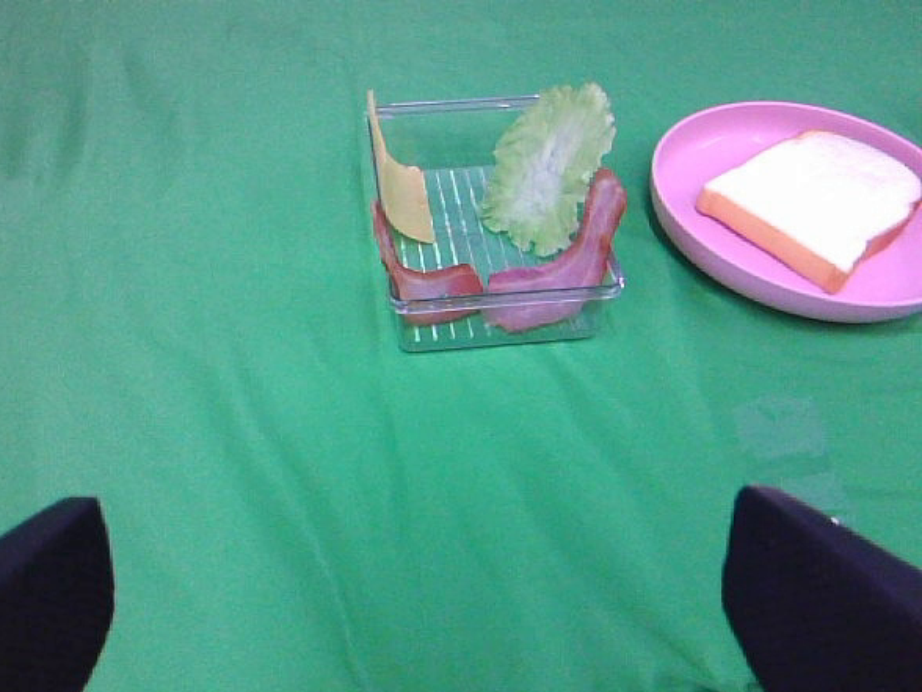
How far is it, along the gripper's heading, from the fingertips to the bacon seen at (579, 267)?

about 35.5 cm

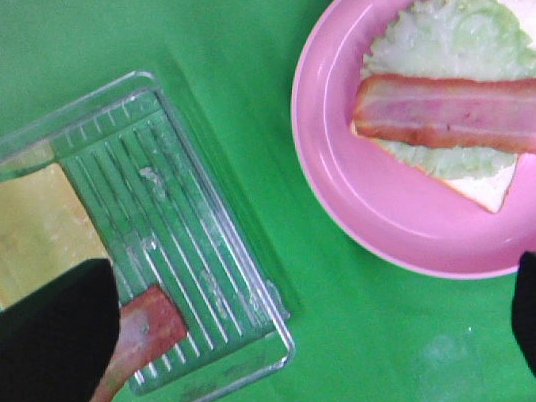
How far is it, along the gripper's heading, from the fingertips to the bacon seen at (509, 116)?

about 19.1 cm

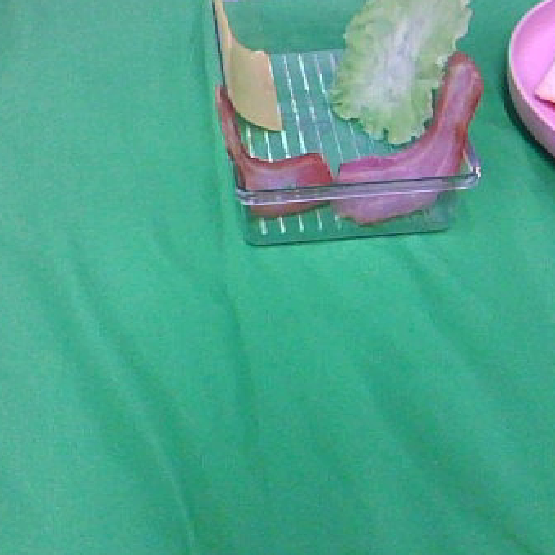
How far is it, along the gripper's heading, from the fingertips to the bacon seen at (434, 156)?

about 35.4 cm

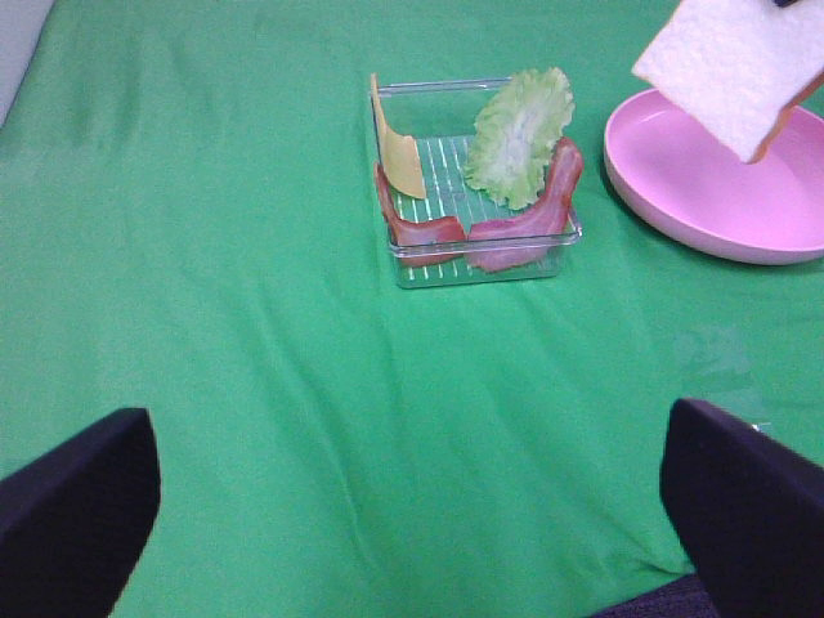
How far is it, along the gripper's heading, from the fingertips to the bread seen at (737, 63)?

about 33.5 cm

